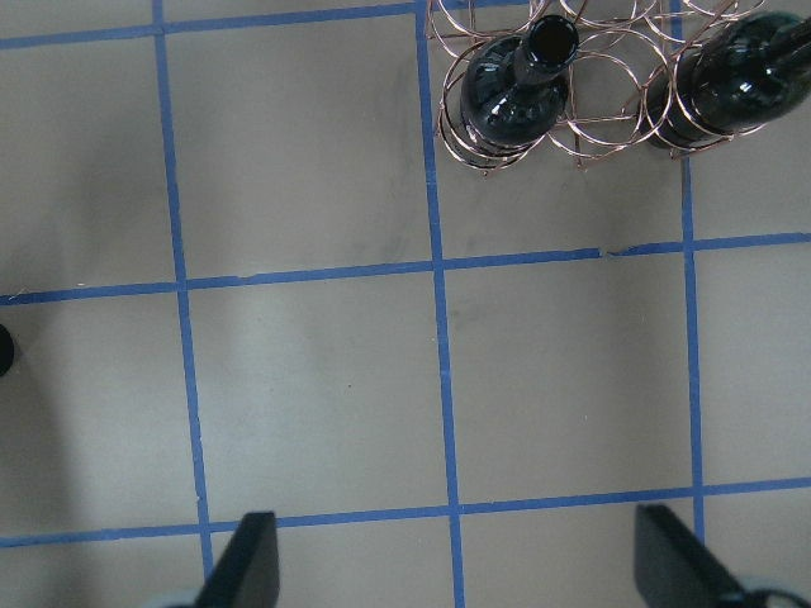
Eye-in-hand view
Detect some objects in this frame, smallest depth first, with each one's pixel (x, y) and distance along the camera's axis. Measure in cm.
- dark glass bottle: [515, 88]; 35.8 cm
- dark glass bottle: [757, 70]; 37.3 cm
- copper wire bottle rack: [650, 38]; 53.9 cm
- black round object: [6, 345]; 55.2 cm

